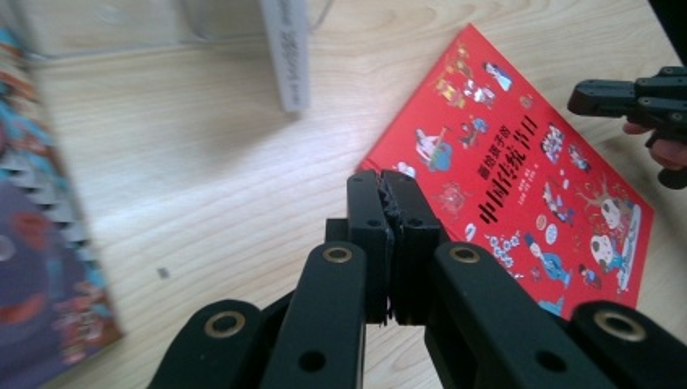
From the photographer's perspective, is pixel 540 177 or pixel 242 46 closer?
pixel 242 46

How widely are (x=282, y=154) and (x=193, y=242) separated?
6.9 centimetres

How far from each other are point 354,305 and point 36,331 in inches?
5.08

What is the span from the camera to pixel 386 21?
26.9 centimetres

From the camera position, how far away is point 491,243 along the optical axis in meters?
0.238

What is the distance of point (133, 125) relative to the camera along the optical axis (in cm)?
18.0

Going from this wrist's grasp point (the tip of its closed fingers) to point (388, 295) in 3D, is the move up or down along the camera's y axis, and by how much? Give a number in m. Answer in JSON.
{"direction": "down", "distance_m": 0.021}

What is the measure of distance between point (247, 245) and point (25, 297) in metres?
0.089

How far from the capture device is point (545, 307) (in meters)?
0.242

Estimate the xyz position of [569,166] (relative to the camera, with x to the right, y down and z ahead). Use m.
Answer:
(0.189, -0.024, 0.292)

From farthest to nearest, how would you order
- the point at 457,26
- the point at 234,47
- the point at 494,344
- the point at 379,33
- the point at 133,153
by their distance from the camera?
the point at 457,26 > the point at 379,33 > the point at 234,47 > the point at 133,153 > the point at 494,344

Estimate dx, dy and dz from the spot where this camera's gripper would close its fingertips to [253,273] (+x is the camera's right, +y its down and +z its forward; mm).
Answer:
(-57, 39, 73)

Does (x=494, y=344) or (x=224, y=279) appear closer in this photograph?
(x=494, y=344)

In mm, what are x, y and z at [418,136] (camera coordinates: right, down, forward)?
(51, -39, 237)

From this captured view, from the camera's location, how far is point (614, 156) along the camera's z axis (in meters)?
0.340

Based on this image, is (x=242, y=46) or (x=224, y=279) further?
(x=242, y=46)

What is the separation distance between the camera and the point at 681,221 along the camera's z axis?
0.354 metres

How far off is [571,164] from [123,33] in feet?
1.092

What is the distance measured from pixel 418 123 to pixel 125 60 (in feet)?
0.584

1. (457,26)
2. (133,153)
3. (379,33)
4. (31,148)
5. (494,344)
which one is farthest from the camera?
(457,26)

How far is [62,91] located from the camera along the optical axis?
171 millimetres

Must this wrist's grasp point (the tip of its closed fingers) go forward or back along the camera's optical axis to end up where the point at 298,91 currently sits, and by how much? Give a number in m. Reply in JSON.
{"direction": "forward", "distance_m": 0.077}

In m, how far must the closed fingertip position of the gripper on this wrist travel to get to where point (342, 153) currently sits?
0.116

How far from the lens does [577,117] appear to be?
0.333m

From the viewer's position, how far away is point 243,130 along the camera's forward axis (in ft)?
0.664

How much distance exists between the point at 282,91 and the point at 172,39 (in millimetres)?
75

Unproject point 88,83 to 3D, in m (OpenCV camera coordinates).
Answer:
(-0.129, -0.056, 0.177)
